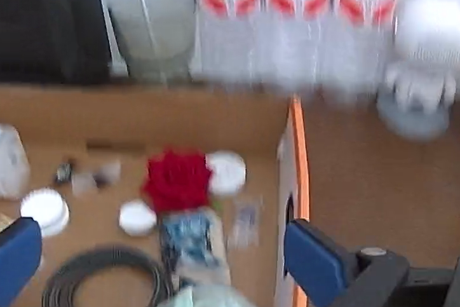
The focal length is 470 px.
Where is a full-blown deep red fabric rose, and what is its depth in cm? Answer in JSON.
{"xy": [178, 178], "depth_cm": 37.2}
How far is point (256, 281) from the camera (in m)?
0.324
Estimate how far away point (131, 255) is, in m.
0.336
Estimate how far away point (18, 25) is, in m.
0.406
